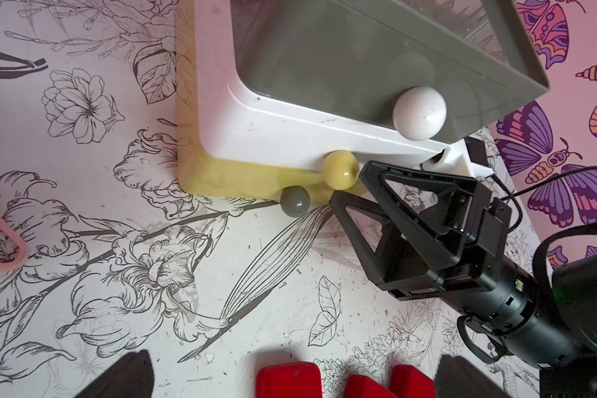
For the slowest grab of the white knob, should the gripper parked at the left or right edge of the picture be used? left
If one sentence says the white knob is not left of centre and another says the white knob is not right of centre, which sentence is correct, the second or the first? the first
